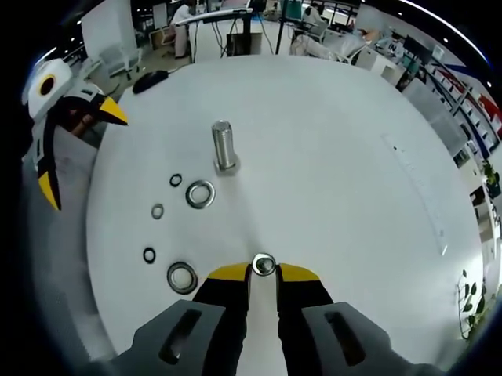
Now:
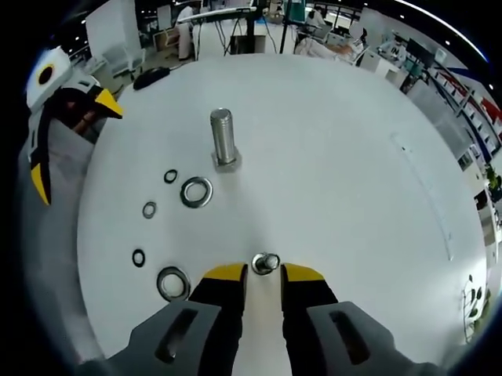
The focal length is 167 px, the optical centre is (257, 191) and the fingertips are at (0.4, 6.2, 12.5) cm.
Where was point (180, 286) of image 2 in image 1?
[189, 279]
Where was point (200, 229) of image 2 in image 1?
[205, 228]
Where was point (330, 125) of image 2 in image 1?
[324, 128]
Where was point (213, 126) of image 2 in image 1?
[215, 136]
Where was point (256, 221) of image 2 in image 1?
[254, 220]
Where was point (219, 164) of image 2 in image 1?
[220, 169]
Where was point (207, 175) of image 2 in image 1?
[209, 178]
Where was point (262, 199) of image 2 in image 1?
[259, 200]
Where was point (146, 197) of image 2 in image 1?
[153, 200]
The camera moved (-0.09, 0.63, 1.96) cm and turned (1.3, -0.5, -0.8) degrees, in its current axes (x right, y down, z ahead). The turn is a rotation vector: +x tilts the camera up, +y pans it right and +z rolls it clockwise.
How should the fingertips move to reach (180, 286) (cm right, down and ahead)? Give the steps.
In image 1: (189, 279)
Lens distortion: too large to triangulate
Depth by eye: about 12.0 cm
Right of the camera: about -6.9 cm
Down from the camera: about 8.5 cm
Offset = (right, down, depth) - fingertips = (-6.9, 8.5, 12.0) - (0.4, 6.2, 12.5) = (-7.3, 2.3, -0.5) cm
Is that point where the fingertips would close? no
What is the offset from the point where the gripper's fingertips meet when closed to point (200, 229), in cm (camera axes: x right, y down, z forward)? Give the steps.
In image 1: (205, 228)
Lens distortion: small
Corrected for the turn = (205, 228) rotated by (-1.3, 0.5, 0.8) degrees = (206, 231)
Parallax in x = 206 - 200 = 6 px, too small to triangulate
Depth by eye: about 14.7 cm
Right of the camera: about -5.3 cm
Down from the camera: about 3.5 cm
Offset = (right, down, depth) - fingertips = (-5.3, 3.5, 14.7) - (0.4, 6.2, 12.5) = (-5.7, -2.7, 2.2) cm
Is that point where the fingertips would close? no
